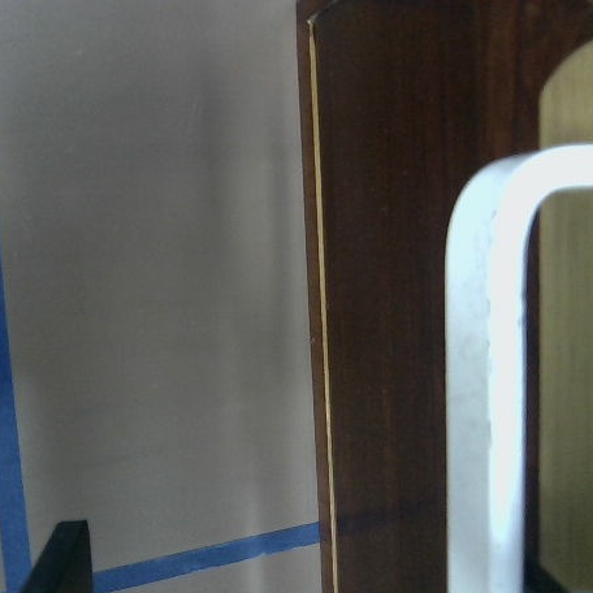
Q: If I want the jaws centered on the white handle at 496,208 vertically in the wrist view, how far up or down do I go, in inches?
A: 3.3 in up
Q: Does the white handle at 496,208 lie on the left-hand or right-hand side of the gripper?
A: Right
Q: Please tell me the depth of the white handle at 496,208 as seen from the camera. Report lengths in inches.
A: 4.8 in
